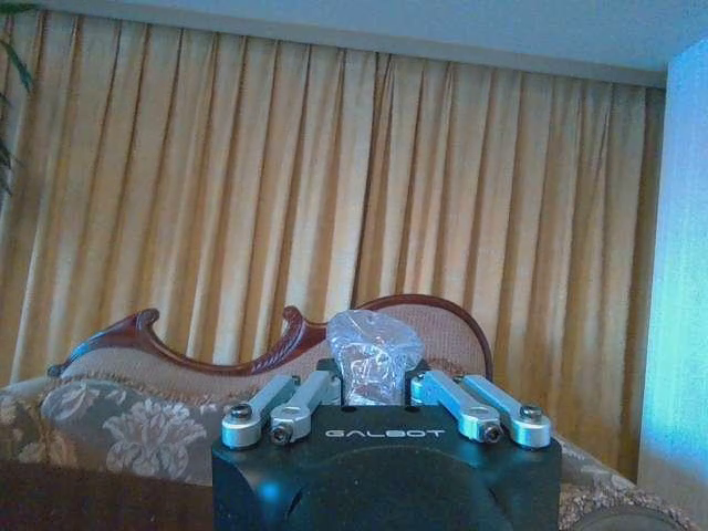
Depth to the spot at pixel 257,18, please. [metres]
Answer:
2.05 m.
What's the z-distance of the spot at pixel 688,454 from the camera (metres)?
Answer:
1.57 m.
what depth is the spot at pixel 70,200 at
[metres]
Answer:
2.24 m.
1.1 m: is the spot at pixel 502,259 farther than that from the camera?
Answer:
Yes.
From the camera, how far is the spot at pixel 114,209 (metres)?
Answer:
2.24 m.
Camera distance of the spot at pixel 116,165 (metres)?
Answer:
2.26 m.
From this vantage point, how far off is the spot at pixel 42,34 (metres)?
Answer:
2.28 m.
